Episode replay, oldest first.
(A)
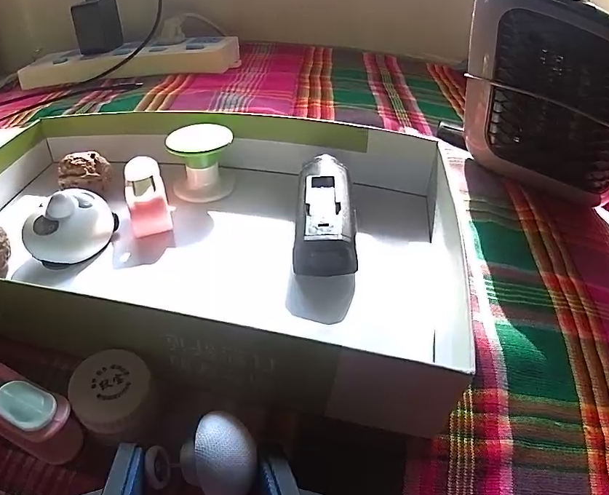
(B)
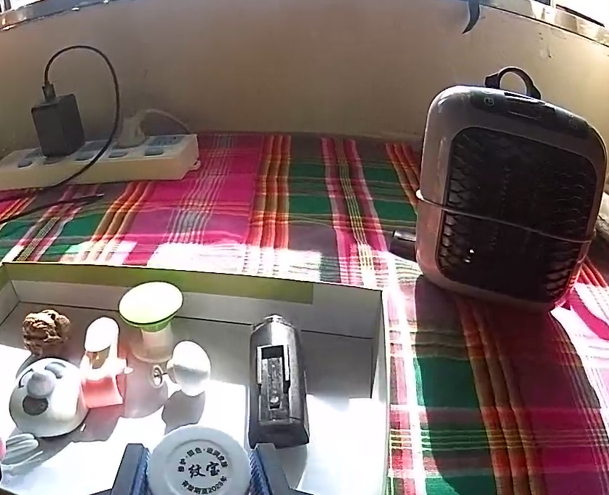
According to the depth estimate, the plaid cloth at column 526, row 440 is 0.20 meters from the camera.
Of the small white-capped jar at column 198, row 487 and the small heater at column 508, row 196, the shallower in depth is the small white-capped jar.
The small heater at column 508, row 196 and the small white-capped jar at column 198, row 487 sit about 0.23 meters from each other.
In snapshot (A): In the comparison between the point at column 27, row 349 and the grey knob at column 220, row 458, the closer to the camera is the grey knob at column 220, row 458.
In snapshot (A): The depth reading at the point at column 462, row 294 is 0.14 meters.
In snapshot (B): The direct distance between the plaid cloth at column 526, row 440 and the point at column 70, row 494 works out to 0.23 meters.
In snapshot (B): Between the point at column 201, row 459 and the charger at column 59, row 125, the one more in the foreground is the point at column 201, row 459.
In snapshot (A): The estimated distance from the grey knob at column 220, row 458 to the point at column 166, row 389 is 0.05 meters.
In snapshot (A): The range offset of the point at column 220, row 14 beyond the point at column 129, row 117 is 0.27 meters.
